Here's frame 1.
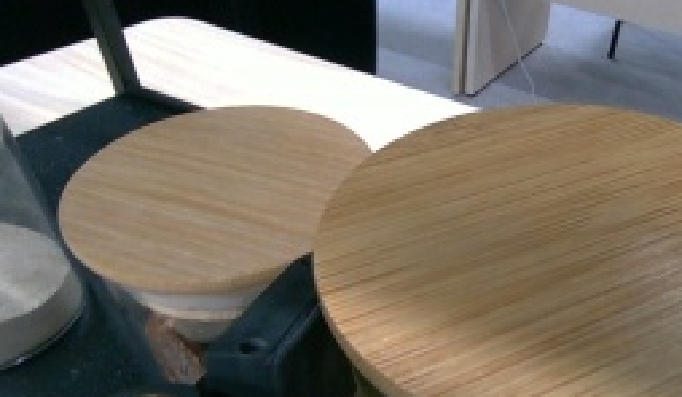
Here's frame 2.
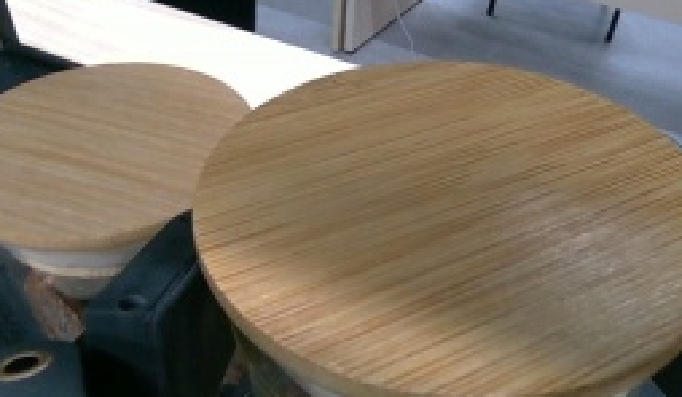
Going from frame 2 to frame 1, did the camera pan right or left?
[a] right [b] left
b
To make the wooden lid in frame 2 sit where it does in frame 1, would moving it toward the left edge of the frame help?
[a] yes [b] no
b
